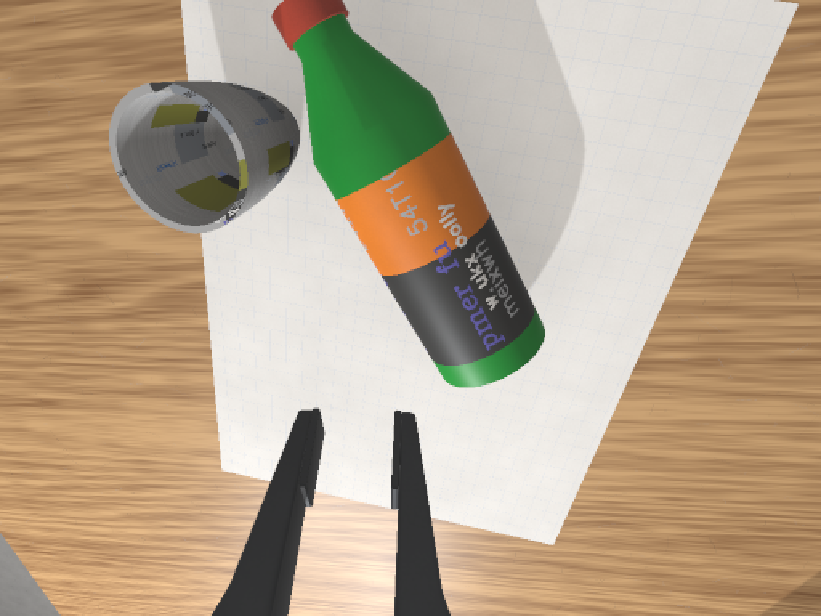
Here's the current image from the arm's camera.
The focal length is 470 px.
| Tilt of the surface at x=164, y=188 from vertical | 1 deg |
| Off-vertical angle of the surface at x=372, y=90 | 49 deg |
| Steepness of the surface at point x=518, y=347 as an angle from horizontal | 39 deg |
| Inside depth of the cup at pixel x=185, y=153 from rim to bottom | 79 millimetres |
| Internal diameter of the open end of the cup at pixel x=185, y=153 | 51 millimetres |
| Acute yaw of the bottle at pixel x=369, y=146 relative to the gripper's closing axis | 59 deg |
